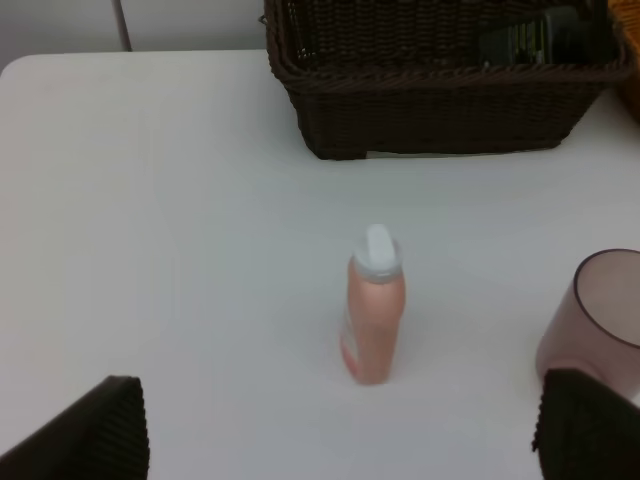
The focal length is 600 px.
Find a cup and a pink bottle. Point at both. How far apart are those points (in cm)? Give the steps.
Cup: at (601, 310), depth: about 37.6 cm
Pink bottle: at (374, 310), depth: about 34.2 cm
Gap across the image: about 14.2 cm
Depth gap = 37.6 - 34.2 = 3.4 cm
Straight-line distance = sqrt(gap across the image^2 + depth gap^2) = sqrt(14.2^2 + 3.4^2) = 14.6 cm
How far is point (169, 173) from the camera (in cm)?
52.3
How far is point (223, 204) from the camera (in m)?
0.502
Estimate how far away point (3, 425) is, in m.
0.378
